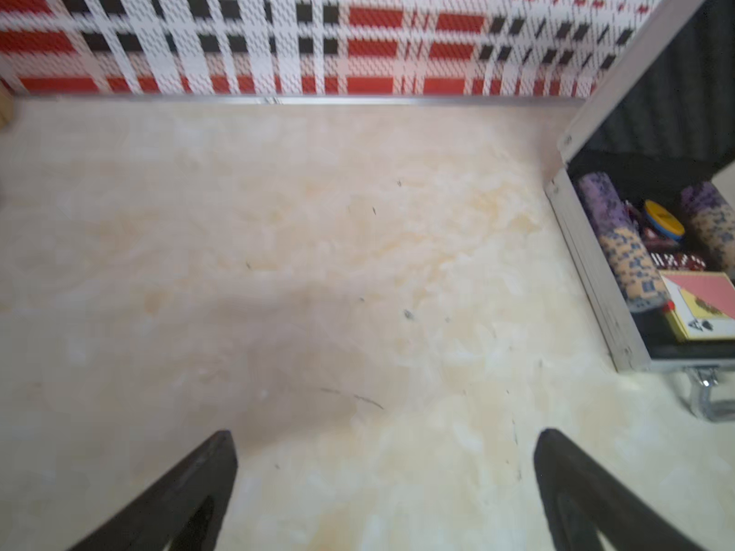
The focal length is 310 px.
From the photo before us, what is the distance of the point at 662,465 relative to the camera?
0.23m

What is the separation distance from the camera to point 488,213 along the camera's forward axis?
1.077 feet

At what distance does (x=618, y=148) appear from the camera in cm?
31.7

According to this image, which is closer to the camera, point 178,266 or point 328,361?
point 328,361

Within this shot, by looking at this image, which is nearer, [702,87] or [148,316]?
[148,316]

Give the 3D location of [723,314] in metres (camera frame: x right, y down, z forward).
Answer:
(0.330, 0.034, 0.271)

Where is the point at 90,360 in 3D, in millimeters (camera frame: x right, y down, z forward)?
(-188, 54, 218)

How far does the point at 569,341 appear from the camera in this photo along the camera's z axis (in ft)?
0.87

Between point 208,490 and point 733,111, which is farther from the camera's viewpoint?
point 733,111

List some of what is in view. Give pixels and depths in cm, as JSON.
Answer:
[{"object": "case", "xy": [607, 305], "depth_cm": 27.1}]

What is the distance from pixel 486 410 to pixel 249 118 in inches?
14.63

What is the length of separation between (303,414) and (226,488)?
125 millimetres

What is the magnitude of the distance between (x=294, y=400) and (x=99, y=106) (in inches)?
14.54

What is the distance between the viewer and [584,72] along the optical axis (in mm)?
475

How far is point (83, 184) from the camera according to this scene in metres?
0.29

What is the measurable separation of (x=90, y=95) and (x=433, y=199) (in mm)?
394

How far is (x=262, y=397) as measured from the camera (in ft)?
0.71

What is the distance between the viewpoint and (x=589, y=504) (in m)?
0.07
